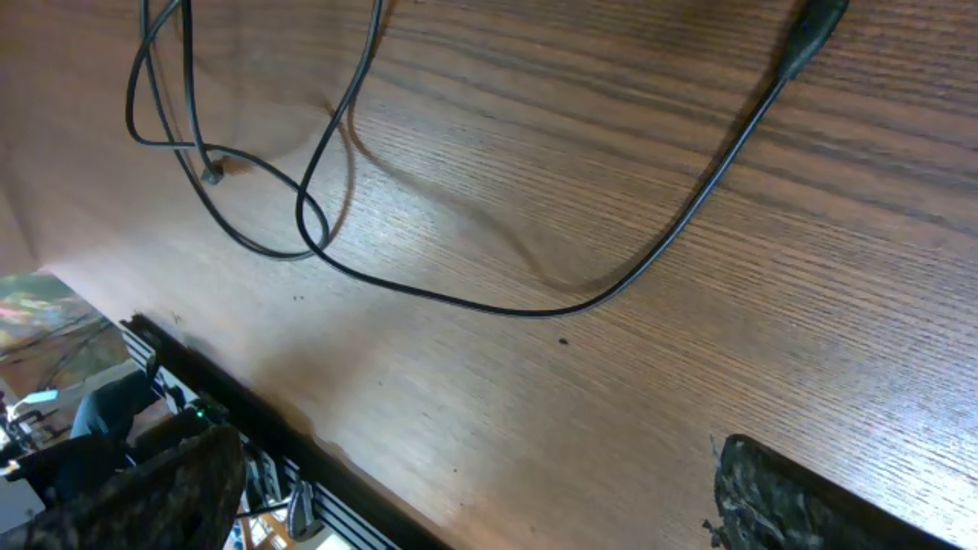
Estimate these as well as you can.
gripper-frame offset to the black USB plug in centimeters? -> Right by 9 centimeters, up by 8 centimeters and forward by 8 centimeters
